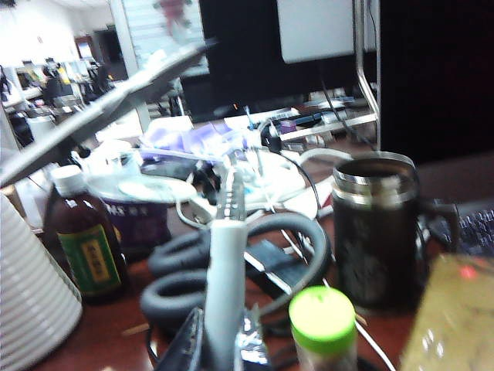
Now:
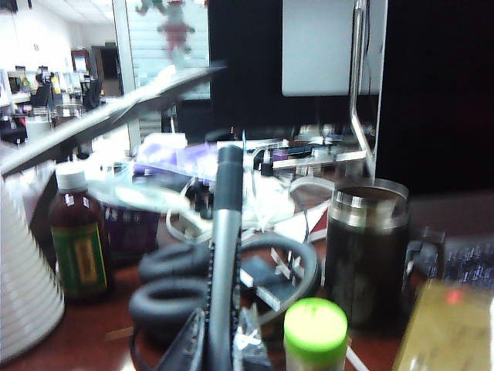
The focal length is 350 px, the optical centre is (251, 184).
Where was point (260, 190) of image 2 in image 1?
[267, 168]
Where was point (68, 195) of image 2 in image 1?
[68, 199]
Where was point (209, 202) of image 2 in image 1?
[216, 186]
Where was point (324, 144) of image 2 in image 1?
[334, 108]
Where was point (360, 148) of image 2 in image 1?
[371, 110]
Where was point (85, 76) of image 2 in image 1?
[91, 63]
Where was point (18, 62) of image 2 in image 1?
[24, 57]
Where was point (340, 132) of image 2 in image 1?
[350, 94]
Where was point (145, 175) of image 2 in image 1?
[155, 161]
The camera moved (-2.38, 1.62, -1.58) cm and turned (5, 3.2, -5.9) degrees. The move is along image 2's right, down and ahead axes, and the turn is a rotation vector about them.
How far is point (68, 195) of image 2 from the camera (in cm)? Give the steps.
Same point in image 1: (68, 199)
Lens distortion: small
Corrected for the turn = (68, 199) rotated by (-5, -3.2, 5.9) degrees = (39, 210)
Disparity in x = 39 - 68 = -29 px
Pixels from centre = 39 - 251 = -212 px
Depth = (focal length · move right - pixels from centre · move ahead) / disparity = (350 · (-2.38) - (-212) · (-1.58)) / (-29) = (-833 - 334.96) / (-29) = -1167.96 / (-29) = 40.3 cm
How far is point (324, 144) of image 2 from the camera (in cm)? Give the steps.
Same point in image 1: (334, 108)
Lens distortion: small
Corrected for the turn = (334, 108) rotated by (-5, -3.2, 5.9) degrees = (318, 148)
Disparity in x = 318 - 324 = -6 px, too small to triangulate
Depth ≈ 100.9 cm
